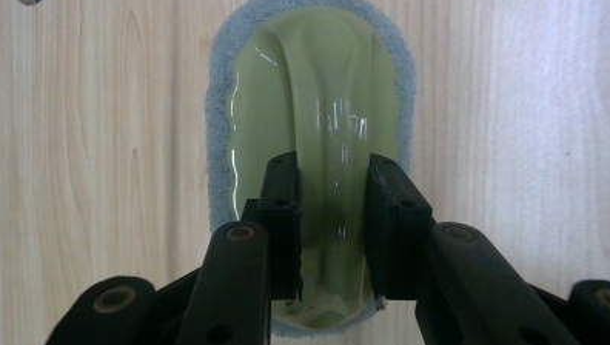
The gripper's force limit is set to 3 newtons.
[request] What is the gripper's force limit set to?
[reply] 3 newtons
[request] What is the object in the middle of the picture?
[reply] It looks like a scrubbing sponge with a shiny green plastic handle.
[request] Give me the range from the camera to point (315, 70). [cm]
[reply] 8.7
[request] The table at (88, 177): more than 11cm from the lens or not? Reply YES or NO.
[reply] YES
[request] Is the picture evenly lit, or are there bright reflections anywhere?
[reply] Bright reflections on the shiny plastic
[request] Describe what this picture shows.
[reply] A black two-fingered gripper is at the green plastic handle of an oval scrubber with a grey-blue sponge base, on a pale wood-grain surface.
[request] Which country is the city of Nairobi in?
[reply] Kenya
